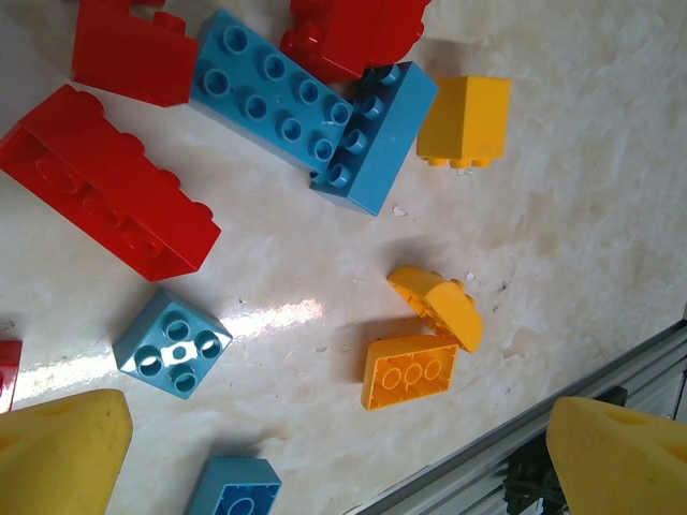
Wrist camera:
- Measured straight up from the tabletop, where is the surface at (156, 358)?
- about 22 millimetres
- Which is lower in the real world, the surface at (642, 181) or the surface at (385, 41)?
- the surface at (642, 181)
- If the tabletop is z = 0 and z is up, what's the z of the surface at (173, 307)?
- about 19 millimetres
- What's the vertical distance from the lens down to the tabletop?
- about 175 millimetres
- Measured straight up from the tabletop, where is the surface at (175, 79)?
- about 31 millimetres
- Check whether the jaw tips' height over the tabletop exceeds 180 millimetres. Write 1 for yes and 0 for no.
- 0
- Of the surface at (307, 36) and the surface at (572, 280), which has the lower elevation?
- the surface at (572, 280)
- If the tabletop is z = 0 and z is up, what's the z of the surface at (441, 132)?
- about 19 millimetres
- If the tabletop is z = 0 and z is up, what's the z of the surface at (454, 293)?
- about 32 millimetres
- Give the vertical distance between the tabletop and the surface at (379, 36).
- about 31 millimetres
